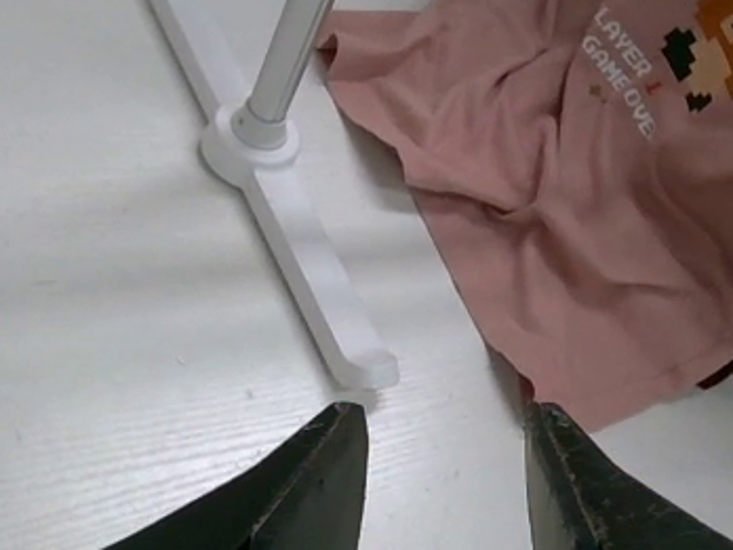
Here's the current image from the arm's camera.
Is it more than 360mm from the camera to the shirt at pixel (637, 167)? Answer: yes
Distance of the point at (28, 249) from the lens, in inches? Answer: approx. 18.6in
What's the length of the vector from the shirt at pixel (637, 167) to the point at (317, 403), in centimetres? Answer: approx. 32.9cm
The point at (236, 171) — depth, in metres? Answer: approx. 0.535m
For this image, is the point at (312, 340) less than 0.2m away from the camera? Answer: no
